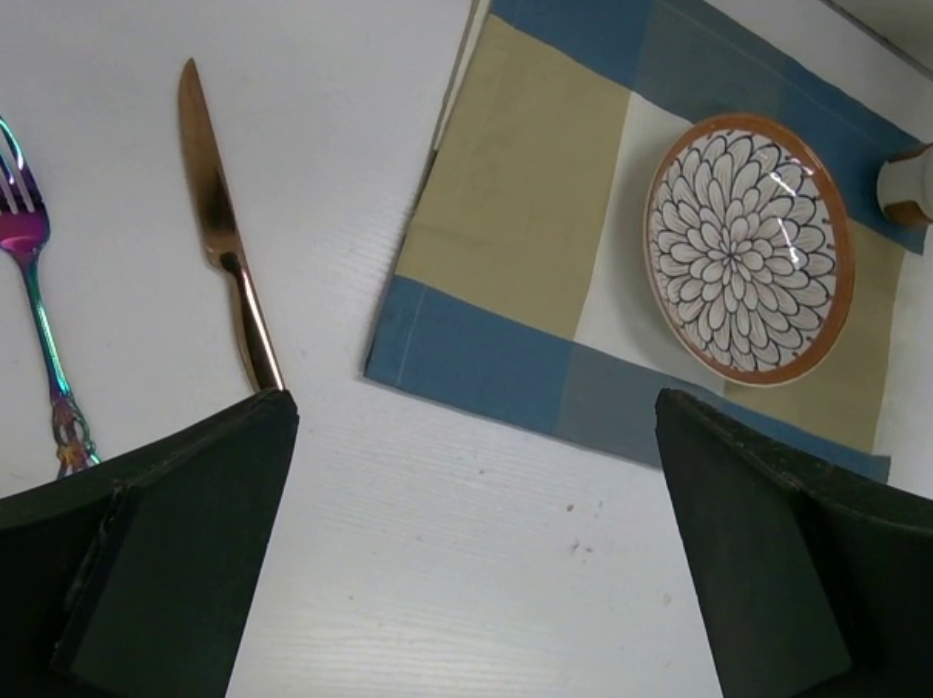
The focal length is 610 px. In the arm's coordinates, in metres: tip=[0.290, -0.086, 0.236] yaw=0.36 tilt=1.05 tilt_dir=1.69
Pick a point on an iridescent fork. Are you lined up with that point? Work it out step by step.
Iridescent fork: at (25, 228)
Spot straight below the gripper: (342, 403)
Offset right in the picture ~ -0.161 m
Offset up in the picture ~ 0.089 m
Picture right, in the arm's axes = (cos(yaw), sin(yaw)) = (cos(0.36), sin(0.36)) = (0.936, 0.352)
Picture up, in the arm's axes = (-sin(yaw), cos(yaw)) = (-0.352, 0.936)
Move = offset right * picture right + offset up * picture up = -0.161 * (0.936, 0.352) + 0.089 * (-0.352, 0.936) = (-0.182, 0.027) m
New position = tip + move = (0.290, -0.086) + (-0.182, 0.027) = (0.108, -0.059) m
Length of the move = sqrt((-0.182)**2 + 0.027**2) = 0.184 m
Lined up (within 0.02 m)? 0.184 >= 0.02, so no
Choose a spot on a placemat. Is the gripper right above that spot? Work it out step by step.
Placemat: at (522, 319)
Spot straight below the gripper: (342, 403)
Offset right in the picture ~ 0.114 m
Offset up in the picture ~ 0.054 m
Picture right, in the arm's axes = (cos(yaw), sin(yaw)) = (cos(0.36), sin(0.36)) = (0.936, 0.352)
Picture up, in the arm's axes = (-sin(yaw), cos(yaw)) = (-0.352, 0.936)
Move = offset right * picture right + offset up * picture up = 0.114 * (0.936, 0.352) + 0.054 * (-0.352, 0.936) = (0.088, 0.091) m
New position = tip + move = (0.290, -0.086) + (0.088, 0.091) = (0.378, 0.005) m
Length of the move = sqrt(0.088**2 + 0.091**2) = 0.127 m
Lined up (within 0.02 m)? 0.127 >= 0.02, so no
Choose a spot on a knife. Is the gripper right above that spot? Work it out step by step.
Knife: at (204, 167)
Spot straight below the gripper: (342, 403)
Offset right in the picture ~ -0.080 m
Offset up in the picture ~ 0.133 m
Picture right, in the arm's axes = (cos(yaw), sin(yaw)) = (cos(0.36), sin(0.36)) = (0.936, 0.352)
Picture up, in the arm's axes = (-sin(yaw), cos(yaw)) = (-0.352, 0.936)
Move = offset right * picture right + offset up * picture up = -0.080 * (0.936, 0.352) + 0.133 * (-0.352, 0.936) = (-0.122, 0.096) m
New position = tip + move = (0.290, -0.086) + (-0.122, 0.096) = (0.168, 0.010) m
Length of the move = sqrt((-0.122)**2 + 0.096**2) = 0.155 m
Lined up (within 0.02 m)? 0.155 >= 0.02, so no
